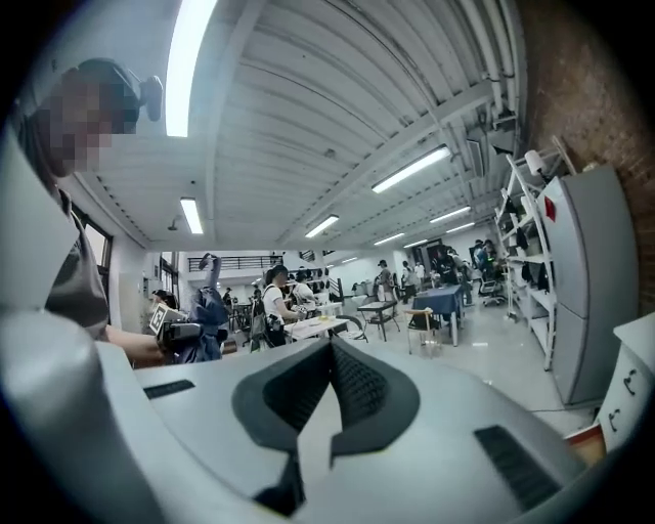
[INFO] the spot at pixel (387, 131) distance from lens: 1.57 m.
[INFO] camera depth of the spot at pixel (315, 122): 1.38 m.
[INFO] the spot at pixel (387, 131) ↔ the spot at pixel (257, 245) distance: 4.29 m.
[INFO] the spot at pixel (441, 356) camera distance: 1.63 m.
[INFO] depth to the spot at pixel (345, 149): 1.85 m.
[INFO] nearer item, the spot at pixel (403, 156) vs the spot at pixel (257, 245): The spot at pixel (403, 156).
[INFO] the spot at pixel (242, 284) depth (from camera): 5.19 m.
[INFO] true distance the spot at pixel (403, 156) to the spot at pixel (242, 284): 5.92 m.
